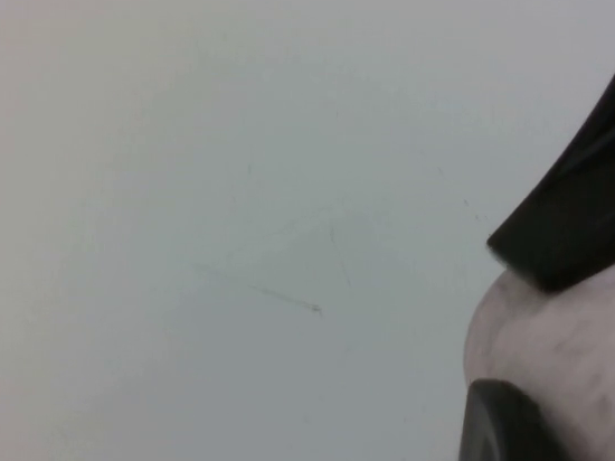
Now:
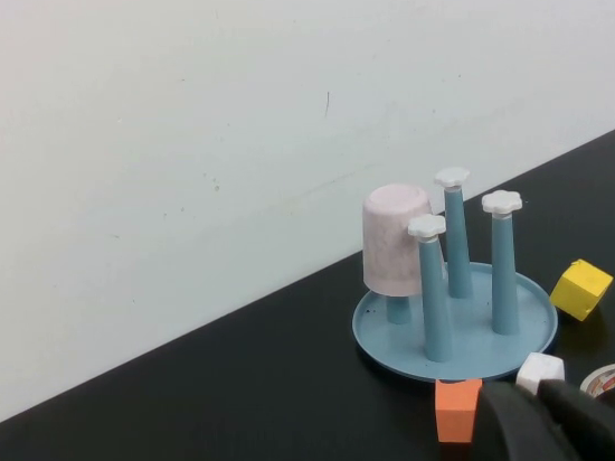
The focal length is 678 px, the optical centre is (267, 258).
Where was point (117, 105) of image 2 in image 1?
out of view
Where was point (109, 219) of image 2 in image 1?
out of view
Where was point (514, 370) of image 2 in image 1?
out of view
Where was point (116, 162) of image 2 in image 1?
out of view
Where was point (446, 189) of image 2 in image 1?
out of view
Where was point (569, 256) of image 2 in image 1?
out of view
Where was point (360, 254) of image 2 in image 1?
out of view
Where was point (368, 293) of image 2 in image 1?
out of view
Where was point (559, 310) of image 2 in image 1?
out of view
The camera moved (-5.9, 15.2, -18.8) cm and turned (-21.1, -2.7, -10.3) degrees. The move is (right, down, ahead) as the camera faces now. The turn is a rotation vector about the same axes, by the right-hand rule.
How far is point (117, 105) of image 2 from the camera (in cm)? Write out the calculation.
Match in image 1: out of view, so can't triangulate
Estimated depth: about 62.8 cm
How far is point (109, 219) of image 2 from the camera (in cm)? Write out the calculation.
Match in image 1: out of view, so can't triangulate
Estimated depth: about 66.5 cm
